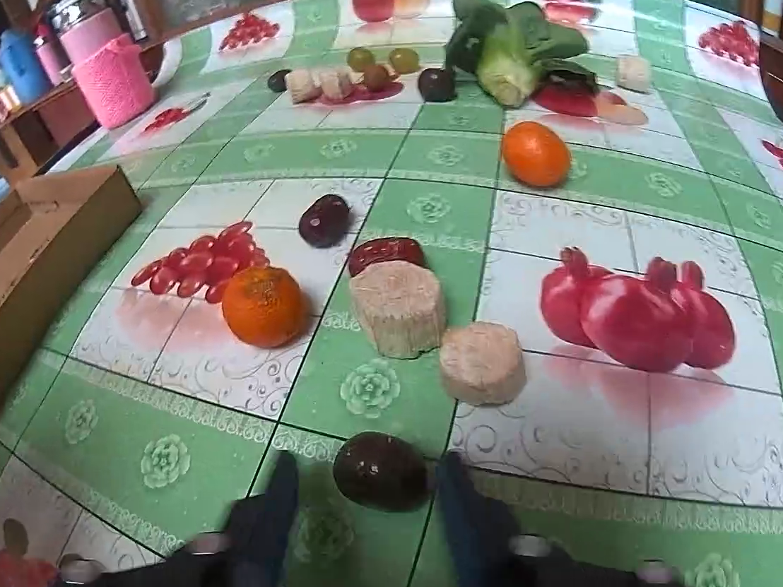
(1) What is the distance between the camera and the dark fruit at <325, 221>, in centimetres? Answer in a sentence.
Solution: The z-distance from the camera to the dark fruit at <325, 221> is 18.5 centimetres.
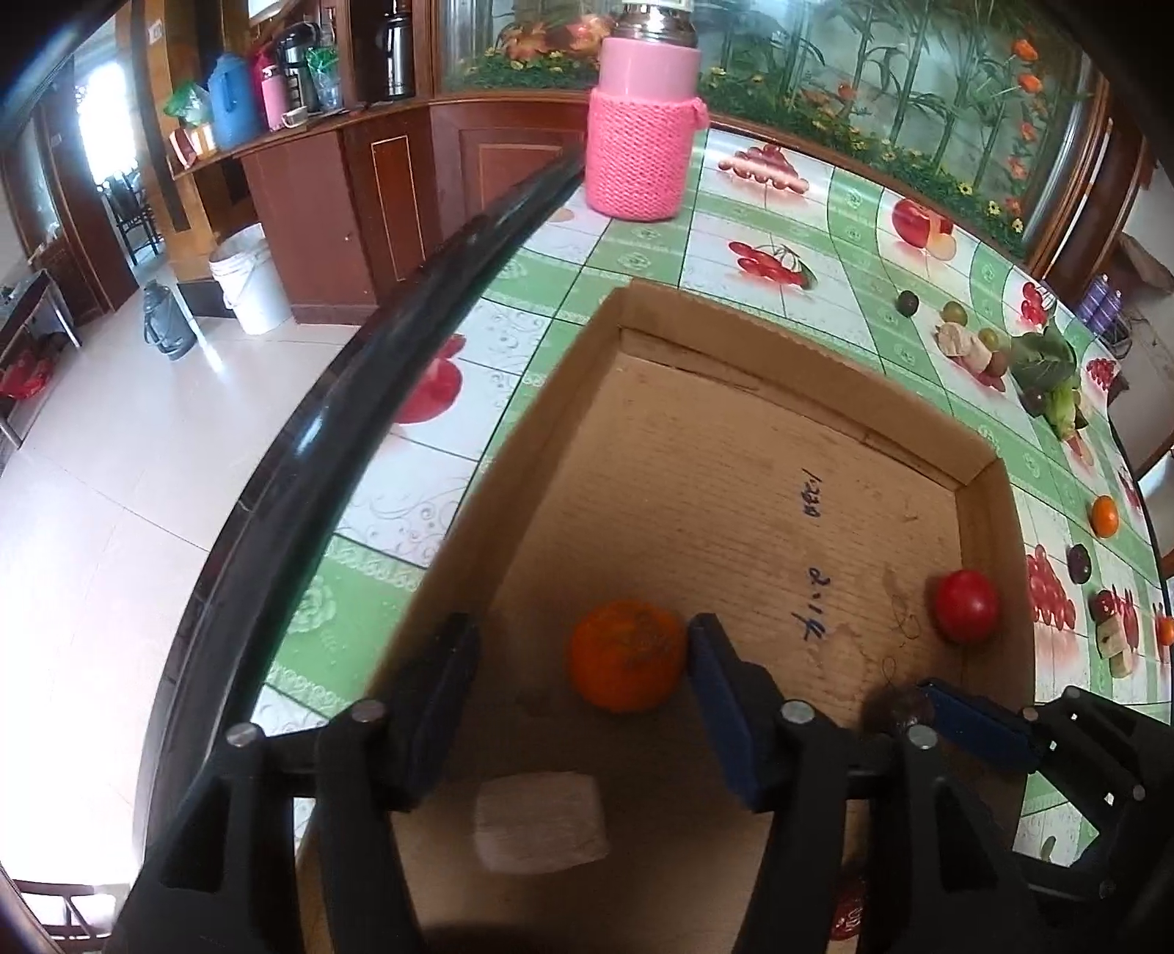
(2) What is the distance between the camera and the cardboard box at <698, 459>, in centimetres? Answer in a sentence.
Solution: The z-distance from the camera to the cardboard box at <698, 459> is 17.0 centimetres.
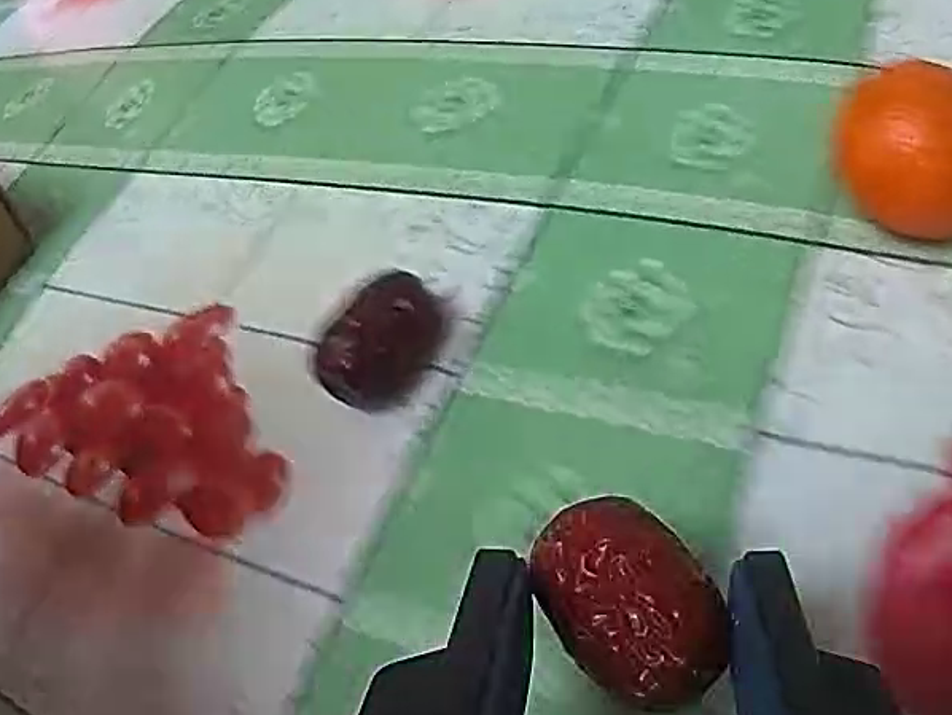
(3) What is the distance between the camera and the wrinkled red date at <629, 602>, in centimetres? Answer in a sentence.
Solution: The z-distance from the camera to the wrinkled red date at <629, 602> is 11.2 centimetres.
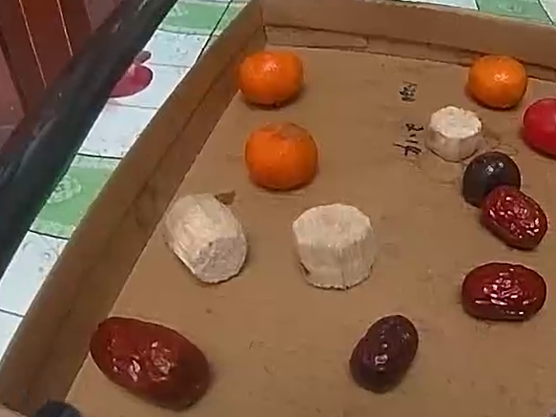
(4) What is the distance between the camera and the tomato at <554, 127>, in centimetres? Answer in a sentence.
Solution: The z-distance from the camera to the tomato at <554, 127> is 27.4 centimetres.
